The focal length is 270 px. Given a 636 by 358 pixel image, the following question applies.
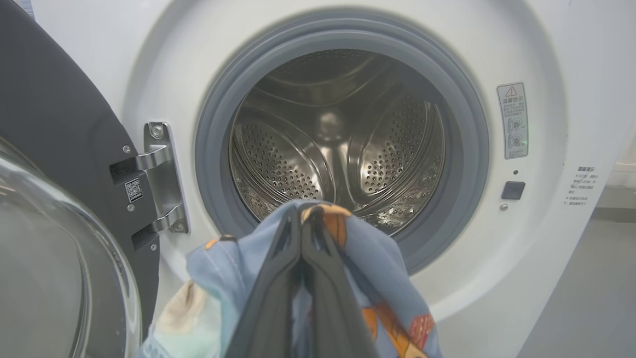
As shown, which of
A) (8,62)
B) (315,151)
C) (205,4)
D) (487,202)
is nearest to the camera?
(8,62)

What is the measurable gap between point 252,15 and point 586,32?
299 millimetres

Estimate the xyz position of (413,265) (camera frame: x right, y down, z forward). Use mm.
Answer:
(122, 111, 357)

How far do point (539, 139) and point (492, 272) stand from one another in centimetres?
17.2

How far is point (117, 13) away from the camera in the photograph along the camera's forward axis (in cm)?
22.1

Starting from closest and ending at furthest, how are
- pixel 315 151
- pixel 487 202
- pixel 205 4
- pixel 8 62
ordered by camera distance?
pixel 8 62 < pixel 205 4 < pixel 487 202 < pixel 315 151

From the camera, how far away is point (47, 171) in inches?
6.83

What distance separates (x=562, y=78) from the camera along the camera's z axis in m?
0.245

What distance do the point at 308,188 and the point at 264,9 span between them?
1.584ft

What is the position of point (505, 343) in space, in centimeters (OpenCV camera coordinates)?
(26.8, 23.6, 39.7)

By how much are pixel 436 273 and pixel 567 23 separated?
0.302m

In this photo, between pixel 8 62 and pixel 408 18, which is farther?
pixel 408 18

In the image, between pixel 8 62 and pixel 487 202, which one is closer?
pixel 8 62

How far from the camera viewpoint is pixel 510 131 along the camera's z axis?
0.284 metres

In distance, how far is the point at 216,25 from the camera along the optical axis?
24.0 cm

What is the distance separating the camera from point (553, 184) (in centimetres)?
29.5

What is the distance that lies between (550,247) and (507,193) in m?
0.088

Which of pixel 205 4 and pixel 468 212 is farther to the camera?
pixel 468 212

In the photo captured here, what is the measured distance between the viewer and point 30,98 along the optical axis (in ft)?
0.521

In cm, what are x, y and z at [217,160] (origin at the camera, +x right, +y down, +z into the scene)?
(-11.3, -2.1, 29.9)

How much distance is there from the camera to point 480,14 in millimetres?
236

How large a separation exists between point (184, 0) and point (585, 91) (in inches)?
14.95

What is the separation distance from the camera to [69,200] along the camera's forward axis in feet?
0.436
